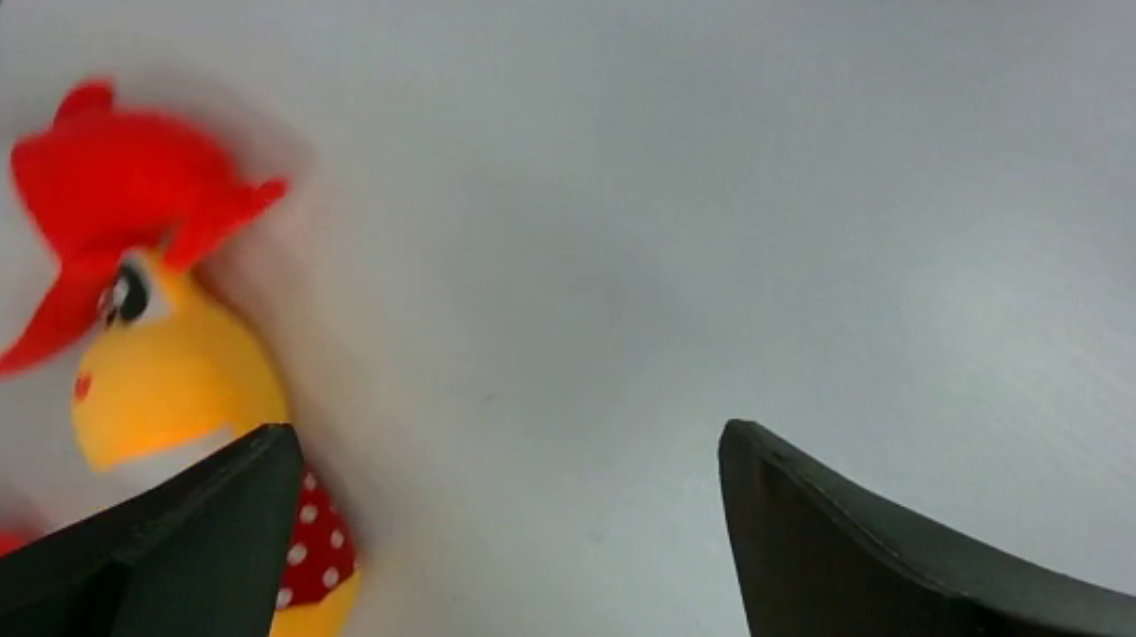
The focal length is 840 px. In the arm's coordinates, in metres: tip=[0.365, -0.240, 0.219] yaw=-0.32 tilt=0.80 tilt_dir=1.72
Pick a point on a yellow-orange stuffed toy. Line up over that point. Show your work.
Yellow-orange stuffed toy: pixel (178, 379)
Where the gripper would land: (725, 303)
Offset right in the image ~ -0.219 m
Offset up in the image ~ -0.036 m
Image right, in the arm's axes = (cos(yaw), sin(yaw)) = (cos(-0.32), sin(-0.32)) = (0.949, -0.315)
Image up, in the arm's axes = (-sin(yaw), cos(yaw)) = (0.315, 0.949)
Move = offset right * image right + offset up * image up = -0.219 * (0.949, -0.315) + (-0.036) * (0.315, 0.949) = (-0.219, 0.035) m
New position = tip + move = (0.365, -0.240) + (-0.219, 0.035) = (0.146, -0.205) m
Distance to move = sqrt((-0.219)**2 + 0.035**2) = 0.222 m
Lined up before the move (within 0.02 m)? 0.222 >= 0.02, so no
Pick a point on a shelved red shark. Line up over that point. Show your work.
Shelved red shark: pixel (7, 244)
Where the gripper would land: (725, 303)
Offset right in the image ~ -0.306 m
Offset up in the image ~ 0.022 m
Image right, in the arm's axes = (cos(yaw), sin(yaw)) = (cos(-0.32), sin(-0.32)) = (0.949, -0.315)
Image up, in the arm's axes = (-sin(yaw), cos(yaw)) = (0.315, 0.949)
Move = offset right * image right + offset up * image up = -0.306 * (0.949, -0.315) + 0.022 * (0.315, 0.949) = (-0.283, 0.117) m
New position = tip + move = (0.365, -0.240) + (-0.283, 0.117) = (0.082, -0.123) m
Distance to move = sqrt((-0.283)**2 + 0.117**2) = 0.306 m
Lined up before the move (within 0.02 m)? 0.306 >= 0.02, so no
